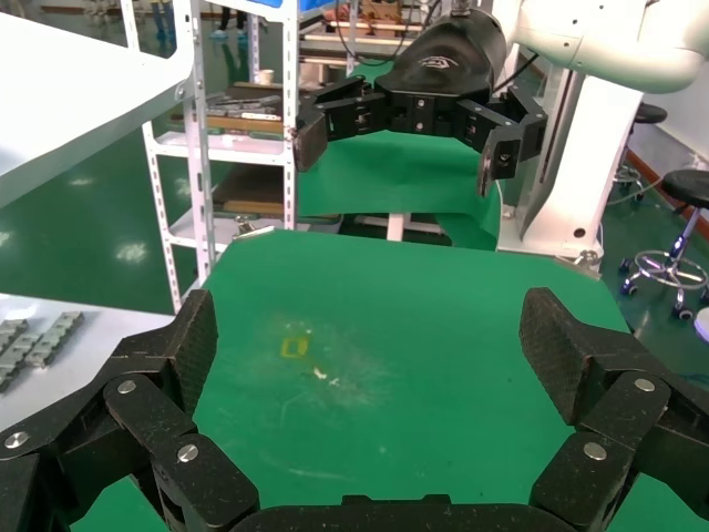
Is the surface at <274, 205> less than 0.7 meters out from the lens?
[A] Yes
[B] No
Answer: B
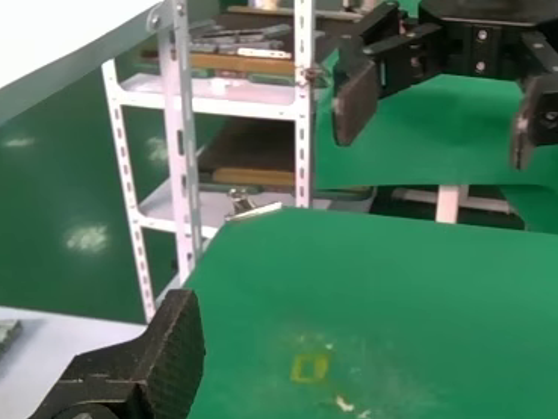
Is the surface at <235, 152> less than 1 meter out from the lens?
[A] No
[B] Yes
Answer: A
